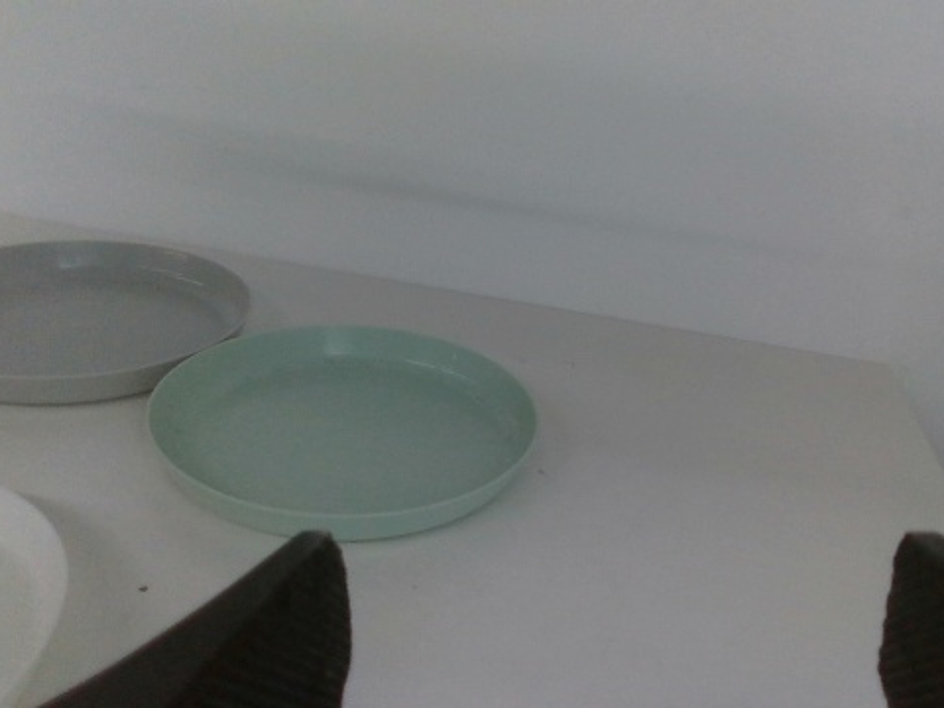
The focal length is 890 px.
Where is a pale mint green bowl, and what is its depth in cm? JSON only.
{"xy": [351, 431], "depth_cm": 45.4}
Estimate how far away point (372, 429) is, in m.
0.457
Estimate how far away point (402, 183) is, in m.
0.621
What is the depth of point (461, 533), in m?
0.391
